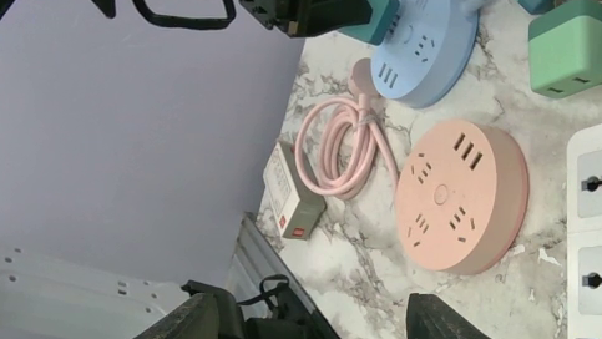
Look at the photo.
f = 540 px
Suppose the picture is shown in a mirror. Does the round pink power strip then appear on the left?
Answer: yes
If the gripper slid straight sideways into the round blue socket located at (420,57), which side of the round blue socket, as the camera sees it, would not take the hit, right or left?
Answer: right
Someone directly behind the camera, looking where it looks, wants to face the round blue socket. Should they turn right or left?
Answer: right
